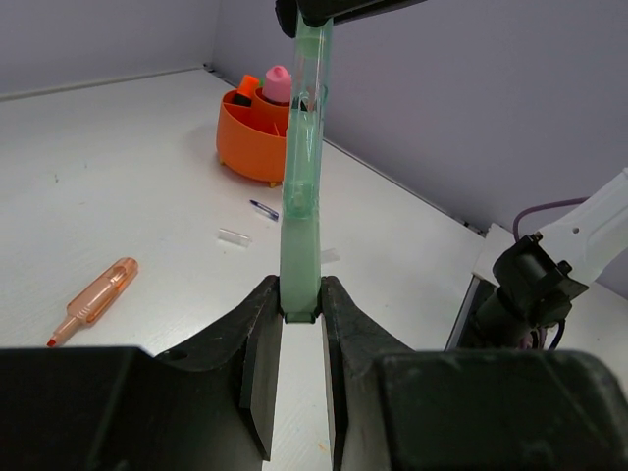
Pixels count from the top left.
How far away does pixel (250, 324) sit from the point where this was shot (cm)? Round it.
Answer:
I'd estimate 9 centimetres.
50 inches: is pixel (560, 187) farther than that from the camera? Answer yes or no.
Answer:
No
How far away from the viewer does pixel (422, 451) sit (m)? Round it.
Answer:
About 0.03 metres.
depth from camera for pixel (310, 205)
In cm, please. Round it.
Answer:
It's 13 centimetres away.
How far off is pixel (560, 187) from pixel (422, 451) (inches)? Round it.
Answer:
Looks like 30 inches.
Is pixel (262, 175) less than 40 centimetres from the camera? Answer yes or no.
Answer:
No
